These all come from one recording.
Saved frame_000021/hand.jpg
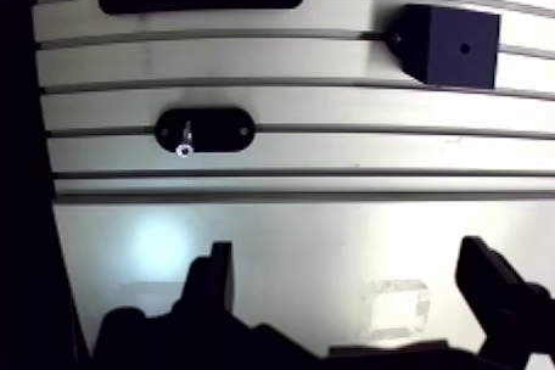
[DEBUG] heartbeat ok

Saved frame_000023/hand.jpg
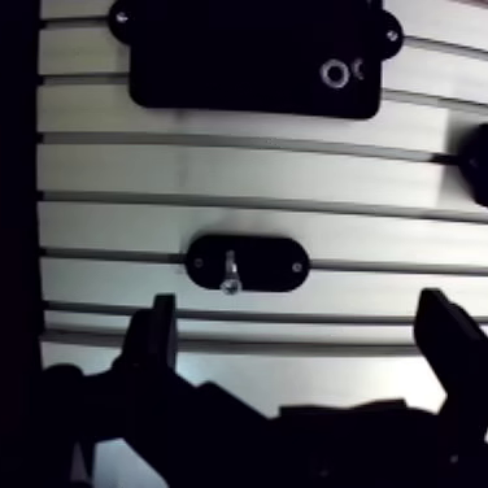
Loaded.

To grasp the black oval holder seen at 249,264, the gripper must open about 4.6 cm.
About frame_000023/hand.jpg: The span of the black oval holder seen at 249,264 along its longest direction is 10.6 cm.
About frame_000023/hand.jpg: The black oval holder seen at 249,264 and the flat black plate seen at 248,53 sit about 17.1 cm from each other.
